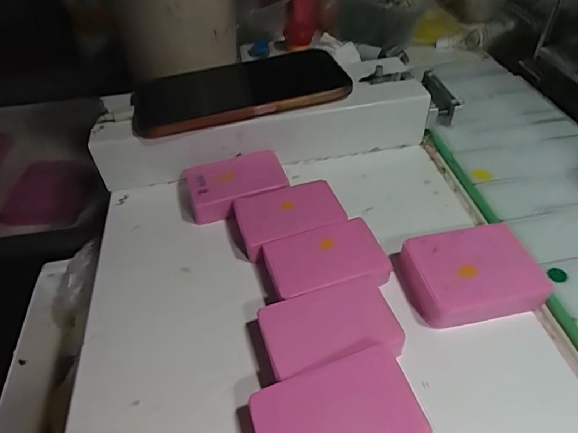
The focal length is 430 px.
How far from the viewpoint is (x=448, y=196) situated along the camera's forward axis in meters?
0.318

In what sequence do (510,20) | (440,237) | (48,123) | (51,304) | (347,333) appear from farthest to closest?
(48,123)
(510,20)
(51,304)
(440,237)
(347,333)

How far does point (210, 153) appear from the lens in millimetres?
330

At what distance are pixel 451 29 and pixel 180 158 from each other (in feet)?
1.318

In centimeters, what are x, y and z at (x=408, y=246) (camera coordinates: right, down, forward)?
(7.2, 1.8, 26.0)

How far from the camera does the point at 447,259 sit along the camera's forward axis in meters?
0.250

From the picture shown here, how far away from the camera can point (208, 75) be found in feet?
1.225

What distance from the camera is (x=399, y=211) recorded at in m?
0.305

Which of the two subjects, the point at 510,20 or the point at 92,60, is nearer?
the point at 510,20

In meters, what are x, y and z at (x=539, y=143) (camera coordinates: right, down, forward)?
(0.197, -0.057, 0.337)

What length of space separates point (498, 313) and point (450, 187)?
115 mm

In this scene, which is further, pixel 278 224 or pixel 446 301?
pixel 278 224

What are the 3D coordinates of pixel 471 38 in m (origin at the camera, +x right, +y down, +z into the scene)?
(0.218, -0.212, 0.511)

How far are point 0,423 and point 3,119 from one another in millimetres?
539

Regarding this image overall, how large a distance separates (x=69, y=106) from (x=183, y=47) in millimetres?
294

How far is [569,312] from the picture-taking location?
0.235m

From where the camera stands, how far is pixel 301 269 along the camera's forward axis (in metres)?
0.249

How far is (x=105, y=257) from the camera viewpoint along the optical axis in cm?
30.6

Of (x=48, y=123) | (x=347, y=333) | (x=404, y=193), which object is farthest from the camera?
(x=48, y=123)

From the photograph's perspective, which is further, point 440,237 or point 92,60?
point 92,60

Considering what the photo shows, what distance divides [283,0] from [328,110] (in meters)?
0.196

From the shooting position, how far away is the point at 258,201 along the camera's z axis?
296mm

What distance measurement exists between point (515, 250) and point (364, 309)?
0.099 m
